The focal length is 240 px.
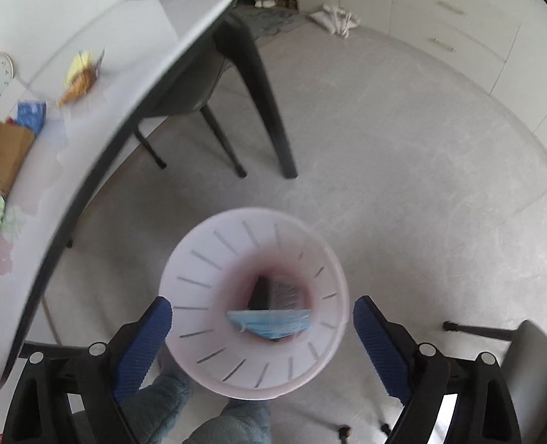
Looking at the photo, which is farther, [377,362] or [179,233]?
[179,233]

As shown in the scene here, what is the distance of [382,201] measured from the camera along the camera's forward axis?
2.712 ft

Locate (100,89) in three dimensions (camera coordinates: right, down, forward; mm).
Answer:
(-141, -113, 142)

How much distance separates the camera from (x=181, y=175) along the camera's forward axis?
3.316ft

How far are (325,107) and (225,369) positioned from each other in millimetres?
1079

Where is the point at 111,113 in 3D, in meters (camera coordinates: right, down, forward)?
(-0.102, -0.072, 0.120)

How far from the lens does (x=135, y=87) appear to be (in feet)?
0.412

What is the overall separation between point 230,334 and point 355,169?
743 millimetres

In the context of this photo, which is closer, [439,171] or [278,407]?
[278,407]

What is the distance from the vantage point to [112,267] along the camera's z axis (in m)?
0.913

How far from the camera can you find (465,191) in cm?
78.1

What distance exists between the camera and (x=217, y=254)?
1.278 feet

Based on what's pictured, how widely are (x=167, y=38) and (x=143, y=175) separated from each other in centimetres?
106.1

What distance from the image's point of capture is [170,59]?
13.7 cm

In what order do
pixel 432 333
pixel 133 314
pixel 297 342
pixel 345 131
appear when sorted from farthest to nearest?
pixel 345 131, pixel 133 314, pixel 432 333, pixel 297 342

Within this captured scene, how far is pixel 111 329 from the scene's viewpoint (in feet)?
2.669

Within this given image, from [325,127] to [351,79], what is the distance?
405 millimetres

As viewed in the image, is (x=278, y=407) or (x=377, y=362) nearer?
(x=377, y=362)

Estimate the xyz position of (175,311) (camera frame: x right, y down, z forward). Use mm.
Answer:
(-142, 130, 317)

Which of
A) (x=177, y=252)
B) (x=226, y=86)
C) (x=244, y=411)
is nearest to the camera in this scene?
(x=177, y=252)

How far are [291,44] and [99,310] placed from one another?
73.59 inches

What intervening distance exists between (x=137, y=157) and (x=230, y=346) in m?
1.118

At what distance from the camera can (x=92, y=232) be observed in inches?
39.53
